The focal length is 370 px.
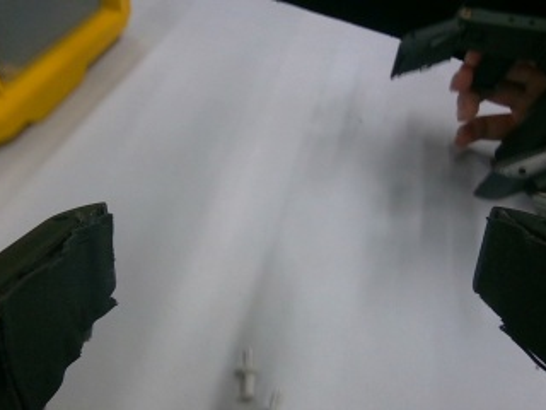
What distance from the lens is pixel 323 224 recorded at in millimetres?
234

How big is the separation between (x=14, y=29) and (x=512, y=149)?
0.325 metres

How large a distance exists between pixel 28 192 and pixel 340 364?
192mm

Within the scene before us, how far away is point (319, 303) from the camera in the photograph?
0.663ft

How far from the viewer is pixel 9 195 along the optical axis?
0.197 meters

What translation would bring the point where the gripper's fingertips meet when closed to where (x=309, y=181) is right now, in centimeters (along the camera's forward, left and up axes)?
(14.1, -1.9, 1.8)

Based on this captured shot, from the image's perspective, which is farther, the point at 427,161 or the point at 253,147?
the point at 427,161

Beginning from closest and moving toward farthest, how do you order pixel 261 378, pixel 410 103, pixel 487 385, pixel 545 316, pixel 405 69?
pixel 545 316 → pixel 261 378 → pixel 487 385 → pixel 405 69 → pixel 410 103

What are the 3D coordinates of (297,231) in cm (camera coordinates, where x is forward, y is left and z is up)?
(22.7, -1.5, -1.6)

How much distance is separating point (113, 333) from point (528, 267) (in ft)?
0.534

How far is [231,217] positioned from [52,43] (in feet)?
0.539

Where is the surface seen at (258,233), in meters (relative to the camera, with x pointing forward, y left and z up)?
(0.219, 0.009, -0.017)

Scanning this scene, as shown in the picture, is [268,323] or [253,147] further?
[253,147]

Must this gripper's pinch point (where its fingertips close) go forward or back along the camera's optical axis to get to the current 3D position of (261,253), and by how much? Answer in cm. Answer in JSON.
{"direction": "forward", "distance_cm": 10.0}

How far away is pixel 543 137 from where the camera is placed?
0.759 feet

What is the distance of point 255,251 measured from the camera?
0.694ft

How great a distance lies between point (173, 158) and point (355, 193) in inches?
4.90

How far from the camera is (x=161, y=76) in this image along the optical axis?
28.3 centimetres

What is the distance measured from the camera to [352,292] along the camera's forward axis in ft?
0.690

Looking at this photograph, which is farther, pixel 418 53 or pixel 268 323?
pixel 418 53

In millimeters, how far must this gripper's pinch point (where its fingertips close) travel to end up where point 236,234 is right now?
108

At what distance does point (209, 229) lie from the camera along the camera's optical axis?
21.3cm

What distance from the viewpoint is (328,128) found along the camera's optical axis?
0.289 metres

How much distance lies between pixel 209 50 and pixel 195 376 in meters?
0.259

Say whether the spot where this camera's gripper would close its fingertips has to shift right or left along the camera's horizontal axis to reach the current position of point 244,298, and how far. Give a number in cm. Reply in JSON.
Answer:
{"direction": "left", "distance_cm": 2.1}

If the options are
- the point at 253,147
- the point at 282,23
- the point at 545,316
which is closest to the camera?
the point at 545,316

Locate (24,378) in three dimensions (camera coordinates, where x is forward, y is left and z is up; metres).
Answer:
(0.059, 0.041, -0.029)
